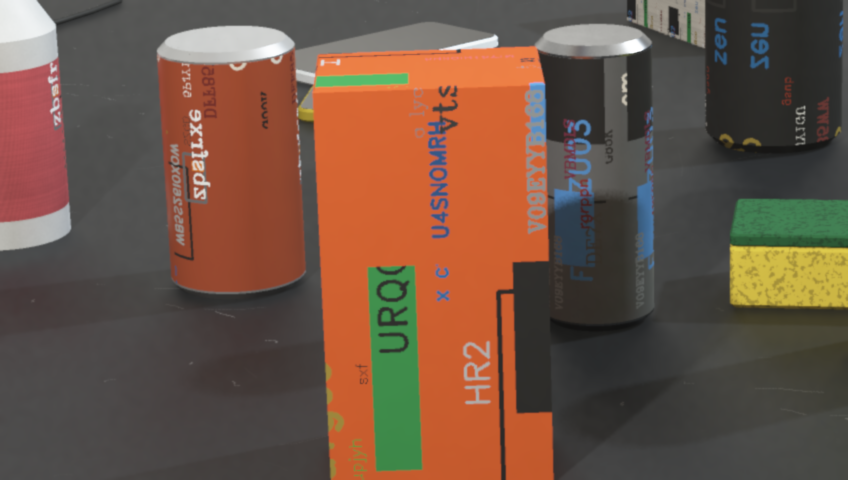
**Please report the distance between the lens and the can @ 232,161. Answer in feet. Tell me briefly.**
4.1 feet.

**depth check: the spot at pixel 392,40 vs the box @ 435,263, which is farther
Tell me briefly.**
Probably the spot at pixel 392,40.

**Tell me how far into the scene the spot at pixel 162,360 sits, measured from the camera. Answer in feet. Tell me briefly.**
Somewhere near 4.0 feet.

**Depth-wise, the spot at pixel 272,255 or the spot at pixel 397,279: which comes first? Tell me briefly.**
The spot at pixel 397,279 is nearer the lens.

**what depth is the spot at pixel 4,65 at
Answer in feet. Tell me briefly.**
The camera is 4.4 feet from the spot at pixel 4,65.

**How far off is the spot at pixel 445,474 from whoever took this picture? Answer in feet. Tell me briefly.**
3.4 feet or so.

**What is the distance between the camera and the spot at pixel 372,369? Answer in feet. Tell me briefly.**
The camera is 3.4 feet from the spot at pixel 372,369.

